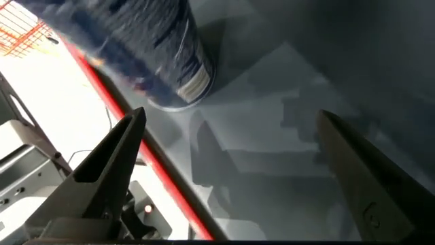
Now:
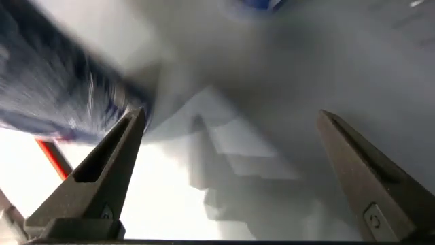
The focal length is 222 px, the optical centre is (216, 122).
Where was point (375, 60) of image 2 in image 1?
out of view
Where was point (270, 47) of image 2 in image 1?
out of view
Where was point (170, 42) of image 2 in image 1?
out of view
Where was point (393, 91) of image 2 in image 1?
out of view
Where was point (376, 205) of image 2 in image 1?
on the gripper
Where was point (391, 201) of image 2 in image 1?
on the gripper
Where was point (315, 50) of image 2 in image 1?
out of view
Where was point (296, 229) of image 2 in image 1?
hidden
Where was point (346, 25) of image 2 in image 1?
out of view
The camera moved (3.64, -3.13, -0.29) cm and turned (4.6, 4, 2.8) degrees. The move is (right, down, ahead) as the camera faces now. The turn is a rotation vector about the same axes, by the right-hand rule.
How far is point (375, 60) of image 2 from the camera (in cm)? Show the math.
In image 1: out of view, so can't triangulate
Depth ≈ 22.5 cm
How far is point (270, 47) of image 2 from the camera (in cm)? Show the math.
In image 1: out of view, so can't triangulate
Depth ≈ 23.5 cm
